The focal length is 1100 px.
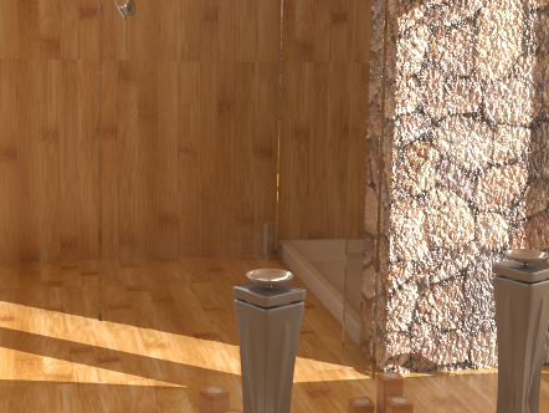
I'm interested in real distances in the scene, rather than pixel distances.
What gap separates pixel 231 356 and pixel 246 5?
119cm

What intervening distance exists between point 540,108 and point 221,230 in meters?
1.20

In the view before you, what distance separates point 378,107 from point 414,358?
23.4 inches

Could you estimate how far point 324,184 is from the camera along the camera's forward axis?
3.77m

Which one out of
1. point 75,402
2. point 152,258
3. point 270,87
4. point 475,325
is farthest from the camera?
point 270,87

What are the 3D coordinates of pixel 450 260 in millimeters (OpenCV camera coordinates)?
(408, 125, 2563)

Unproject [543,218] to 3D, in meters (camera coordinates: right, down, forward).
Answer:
(0.63, 0.03, 2.59)

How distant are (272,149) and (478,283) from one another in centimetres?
122

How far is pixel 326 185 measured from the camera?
3.78 m

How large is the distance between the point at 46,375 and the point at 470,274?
39.6 inches

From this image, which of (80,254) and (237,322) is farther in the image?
(80,254)

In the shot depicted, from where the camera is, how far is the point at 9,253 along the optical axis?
3591mm

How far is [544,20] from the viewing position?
2500mm

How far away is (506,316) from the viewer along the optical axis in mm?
1769

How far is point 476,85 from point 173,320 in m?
1.07

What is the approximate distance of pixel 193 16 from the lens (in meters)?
3.12

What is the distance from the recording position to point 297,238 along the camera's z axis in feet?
12.4

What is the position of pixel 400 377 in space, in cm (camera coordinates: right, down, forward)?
(25, 34, 224)

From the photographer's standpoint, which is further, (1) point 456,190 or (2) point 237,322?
(1) point 456,190

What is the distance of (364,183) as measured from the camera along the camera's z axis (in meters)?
2.60

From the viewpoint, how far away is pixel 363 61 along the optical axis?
2582 millimetres

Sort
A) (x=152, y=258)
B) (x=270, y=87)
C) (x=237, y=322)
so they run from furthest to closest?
(x=270, y=87) > (x=152, y=258) > (x=237, y=322)
